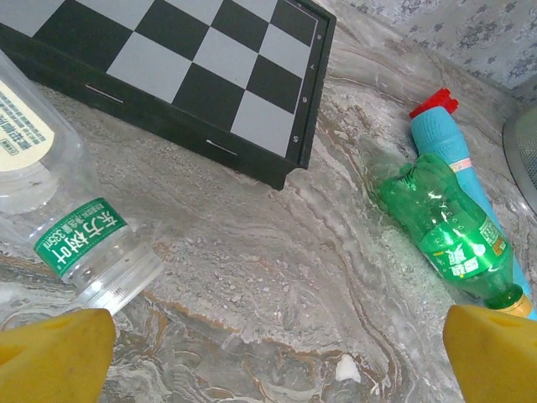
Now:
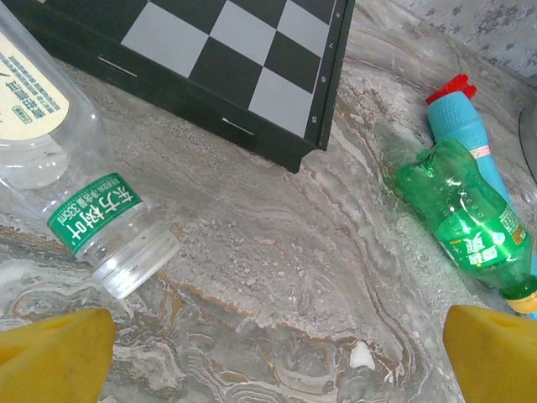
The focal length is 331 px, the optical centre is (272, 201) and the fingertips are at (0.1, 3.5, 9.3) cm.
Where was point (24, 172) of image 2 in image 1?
[11, 200]
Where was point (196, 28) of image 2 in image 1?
[180, 55]
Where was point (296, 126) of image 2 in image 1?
[278, 146]
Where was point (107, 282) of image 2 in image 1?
[92, 304]
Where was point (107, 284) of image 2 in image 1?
[92, 305]
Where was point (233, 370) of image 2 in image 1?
[219, 386]
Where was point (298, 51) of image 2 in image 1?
[280, 73]
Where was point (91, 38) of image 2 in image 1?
[77, 67]
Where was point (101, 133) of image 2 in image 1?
[87, 160]
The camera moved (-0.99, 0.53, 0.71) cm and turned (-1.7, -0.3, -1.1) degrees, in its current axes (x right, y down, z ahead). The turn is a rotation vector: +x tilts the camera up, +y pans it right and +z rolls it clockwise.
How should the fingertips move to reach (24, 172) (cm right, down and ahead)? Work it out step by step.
Match in image 1: (11, 200)
Lens distortion: small, but the point shifts too little to triangulate reliably
Depth by eye ~ 12.9 cm
Right of the camera ~ -9.8 cm
Down from the camera ~ -1.2 cm
Offset = (right, down, depth) - fingertips = (-9.8, -1.2, 12.9) - (0.1, 3.5, 9.3) = (-9.9, -4.7, 3.6) cm
Is that point where the fingertips would close? no
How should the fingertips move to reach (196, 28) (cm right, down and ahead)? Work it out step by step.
Match in image 1: (180, 55)
Lens distortion: small
Without the rotation = (180, 55) rotated by (1.7, 0.3, 1.1) degrees = (184, 42)
Parallax in y = 42 - 28 = 14 px
Pixels from centre = 42 - 201 = -159 px
Depth = (focal length * move down - pixels from centre * move ahead) / parallax = (331 * 0.53 - (-159) * 0.71) / 14 = (175.43 - (-112.89)) / 14 = 288.32 / 14 = 20.6 cm
Right of the camera ~ -4.8 cm
Down from the camera ~ -11.0 cm
Offset = (right, down, depth) - fingertips = (-4.8, -11.0, 20.6) - (0.1, 3.5, 9.3) = (-4.9, -14.5, 11.3) cm
Is that point where the fingertips would close? no
